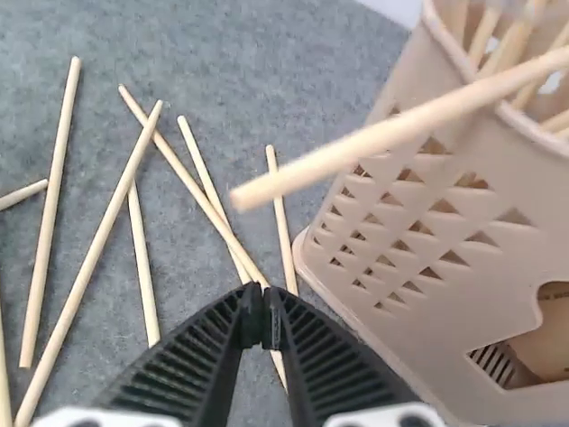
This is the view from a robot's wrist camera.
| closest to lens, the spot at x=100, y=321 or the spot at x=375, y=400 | the spot at x=375, y=400 |
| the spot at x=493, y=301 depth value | 144 millimeters |
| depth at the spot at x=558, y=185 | 103 millimeters |
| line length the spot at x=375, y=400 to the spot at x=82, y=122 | 234 millimeters |
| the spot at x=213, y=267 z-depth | 221 millimeters |
